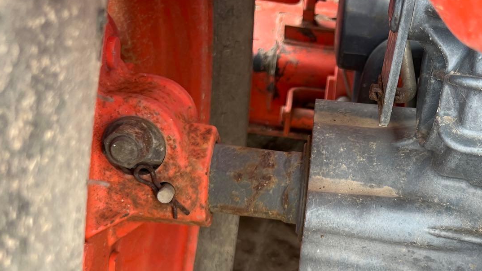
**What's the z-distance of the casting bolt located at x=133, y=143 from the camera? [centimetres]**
Maybe 65.1 centimetres.

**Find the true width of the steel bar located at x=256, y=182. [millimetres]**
Something like 51 millimetres.

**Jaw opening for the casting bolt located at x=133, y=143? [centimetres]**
About 4.0 centimetres.

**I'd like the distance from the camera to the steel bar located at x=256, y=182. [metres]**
About 0.696 metres.

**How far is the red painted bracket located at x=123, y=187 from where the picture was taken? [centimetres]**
Approximately 67.1 centimetres.

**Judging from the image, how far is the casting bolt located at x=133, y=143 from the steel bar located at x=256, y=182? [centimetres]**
My estimate is 9.7 centimetres.

